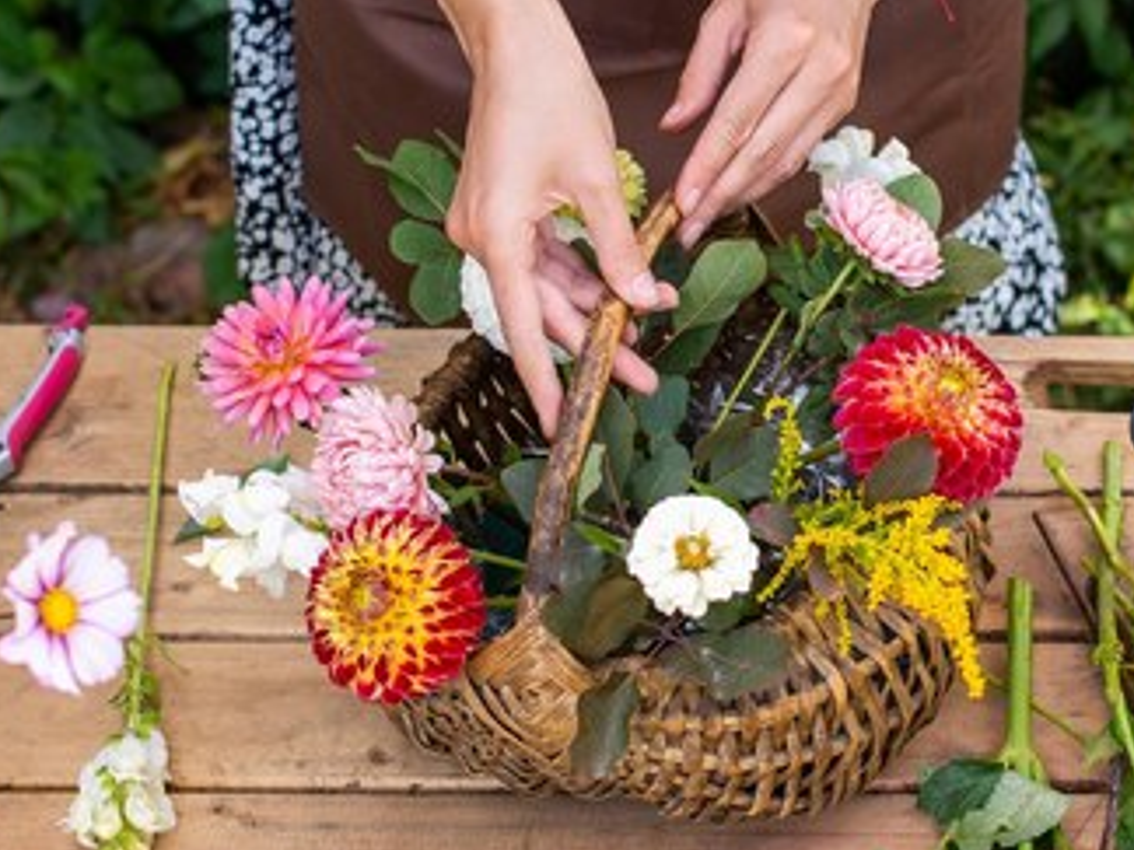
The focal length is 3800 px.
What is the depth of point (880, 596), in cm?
189.2
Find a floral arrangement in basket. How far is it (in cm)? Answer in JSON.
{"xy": [638, 494], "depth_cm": 196.3}
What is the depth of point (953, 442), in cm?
192.8
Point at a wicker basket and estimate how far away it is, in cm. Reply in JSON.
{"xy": [670, 711], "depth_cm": 191.2}
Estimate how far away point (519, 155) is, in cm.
200.2
